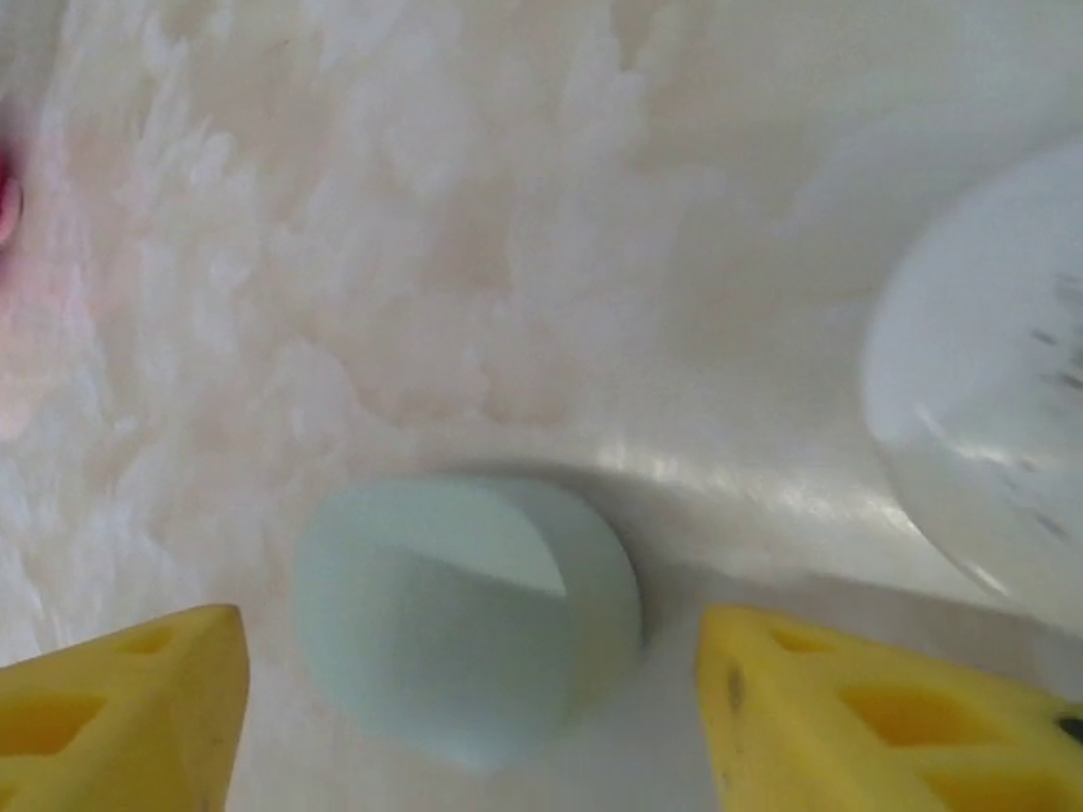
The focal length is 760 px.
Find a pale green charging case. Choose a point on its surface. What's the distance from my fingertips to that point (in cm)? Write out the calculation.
Where the fingertips would meet: at (471, 643), depth ≈ 9.3 cm
Pale green charging case: at (467, 616), depth ≈ 10.7 cm
Forward = object depth - fingertip depth = 10.7 - 9.3 = 1.4 cm
Right of the fingertips ≈ -0.1 cm
Down from the fingertips ≈ 0.1 cm
Total distance = √(forward² + right² + down²) = √(1.4² + (-0.1)² + 0.1²) = 1.4 cm
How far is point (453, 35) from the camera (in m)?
0.15
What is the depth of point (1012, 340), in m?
0.07
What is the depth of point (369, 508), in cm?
12.3
